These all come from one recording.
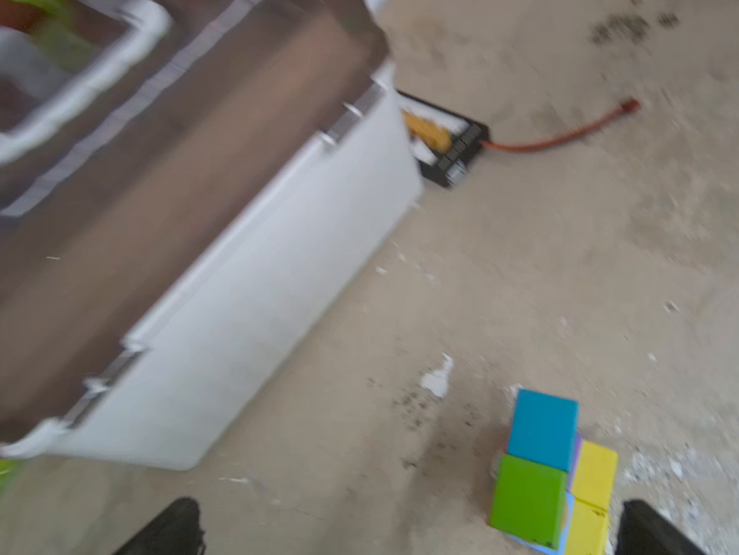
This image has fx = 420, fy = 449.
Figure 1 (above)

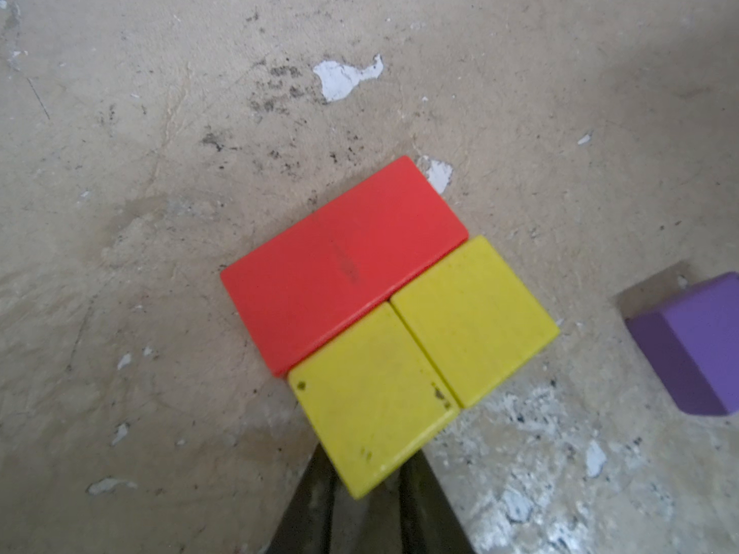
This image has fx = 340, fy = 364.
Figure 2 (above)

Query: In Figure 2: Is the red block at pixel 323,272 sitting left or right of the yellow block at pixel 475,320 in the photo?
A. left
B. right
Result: A.
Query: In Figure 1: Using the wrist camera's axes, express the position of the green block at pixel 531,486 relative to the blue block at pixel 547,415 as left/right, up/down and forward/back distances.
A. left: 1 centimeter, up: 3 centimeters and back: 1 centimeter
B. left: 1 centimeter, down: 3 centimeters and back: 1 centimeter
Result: B.
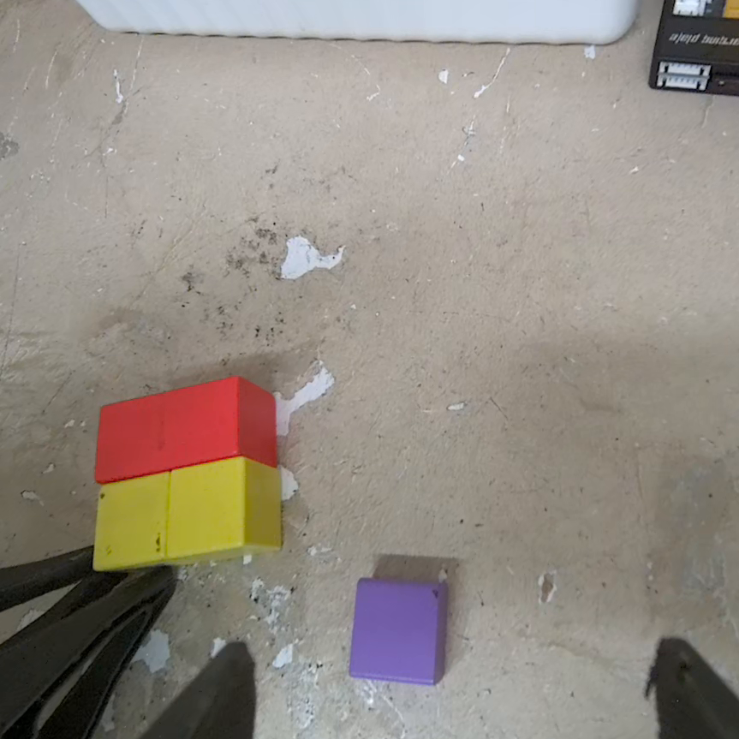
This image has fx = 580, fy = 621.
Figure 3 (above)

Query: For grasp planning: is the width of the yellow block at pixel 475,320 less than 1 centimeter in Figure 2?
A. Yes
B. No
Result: B.
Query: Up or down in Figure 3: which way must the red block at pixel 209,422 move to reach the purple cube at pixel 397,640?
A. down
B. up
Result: A.
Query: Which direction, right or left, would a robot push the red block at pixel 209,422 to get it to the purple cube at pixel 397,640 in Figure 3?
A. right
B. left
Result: A.
